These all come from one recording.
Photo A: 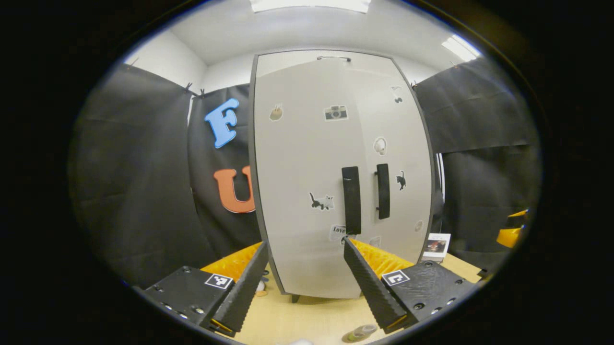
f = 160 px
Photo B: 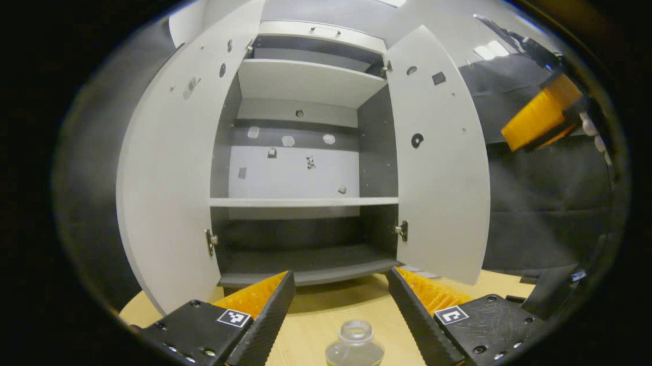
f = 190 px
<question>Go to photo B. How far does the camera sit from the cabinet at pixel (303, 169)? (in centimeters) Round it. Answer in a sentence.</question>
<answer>Along the camera's viewing axis, the cabinet at pixel (303, 169) is 65 centimeters out.</answer>
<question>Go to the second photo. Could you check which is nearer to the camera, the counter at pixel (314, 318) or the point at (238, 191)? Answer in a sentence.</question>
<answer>Of the point at (238, 191) and the counter at pixel (314, 318), the one nearer the lens is the counter at pixel (314, 318).</answer>
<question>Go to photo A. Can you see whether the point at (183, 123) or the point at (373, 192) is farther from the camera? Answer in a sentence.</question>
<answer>Depth comparison of the point at (183, 123) and the point at (373, 192): the farther is the point at (183, 123).</answer>
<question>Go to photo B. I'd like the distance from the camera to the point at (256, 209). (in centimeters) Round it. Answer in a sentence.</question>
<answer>The camera's distance to the point at (256, 209) comes out to 56 centimeters.</answer>
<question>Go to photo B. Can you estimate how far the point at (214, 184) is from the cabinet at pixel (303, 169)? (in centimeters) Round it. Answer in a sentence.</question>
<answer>A straight line from the cabinet at pixel (303, 169) to the point at (214, 184) would be 33 centimeters long.</answer>
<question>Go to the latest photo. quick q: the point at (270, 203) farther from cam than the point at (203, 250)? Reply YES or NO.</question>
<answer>YES</answer>
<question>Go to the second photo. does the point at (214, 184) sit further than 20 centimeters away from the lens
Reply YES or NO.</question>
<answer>YES</answer>
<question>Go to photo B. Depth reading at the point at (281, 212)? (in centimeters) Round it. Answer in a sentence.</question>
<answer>Along the camera's viewing axis, the point at (281, 212) is 59 centimeters out.</answer>
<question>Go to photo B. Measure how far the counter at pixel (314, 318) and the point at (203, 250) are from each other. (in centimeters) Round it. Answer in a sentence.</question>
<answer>A straight line from the counter at pixel (314, 318) to the point at (203, 250) would be 31 centimeters long.</answer>
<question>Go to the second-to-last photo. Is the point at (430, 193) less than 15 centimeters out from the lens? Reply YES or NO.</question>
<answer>NO</answer>
